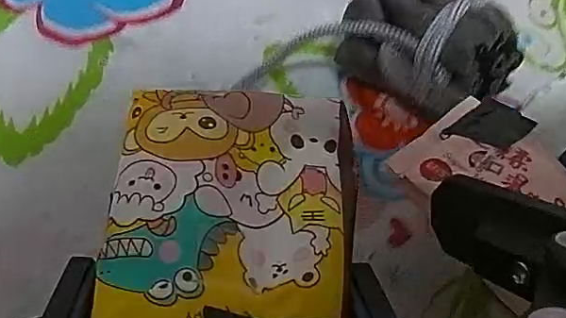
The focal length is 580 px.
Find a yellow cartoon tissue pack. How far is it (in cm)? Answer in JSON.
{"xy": [221, 299], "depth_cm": 9.9}
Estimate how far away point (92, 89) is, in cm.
19.9
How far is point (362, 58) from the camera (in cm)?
18.6
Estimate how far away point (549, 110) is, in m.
0.190
